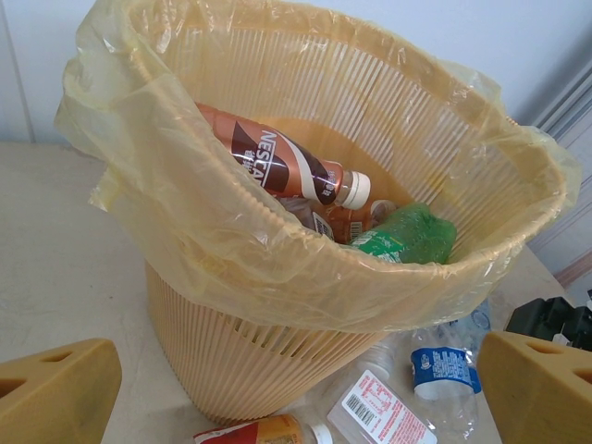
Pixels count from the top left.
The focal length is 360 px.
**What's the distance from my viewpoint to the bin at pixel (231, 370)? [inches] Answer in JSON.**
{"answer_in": 9.3}

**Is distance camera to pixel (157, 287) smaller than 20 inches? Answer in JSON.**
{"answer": true}

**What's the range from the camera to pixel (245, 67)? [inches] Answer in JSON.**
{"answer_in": 11.8}

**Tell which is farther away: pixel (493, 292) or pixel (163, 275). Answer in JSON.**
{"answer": "pixel (493, 292)"}

